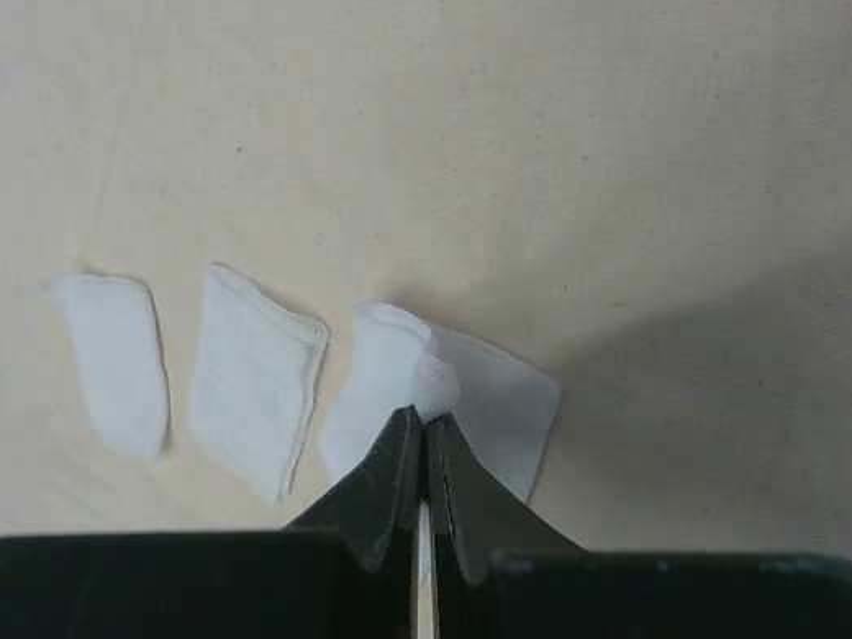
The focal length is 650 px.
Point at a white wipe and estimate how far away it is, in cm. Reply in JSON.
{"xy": [107, 312], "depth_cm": 23.3}
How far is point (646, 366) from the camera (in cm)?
12.7
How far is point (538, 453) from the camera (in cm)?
14.7
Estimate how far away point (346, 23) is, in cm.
14.3
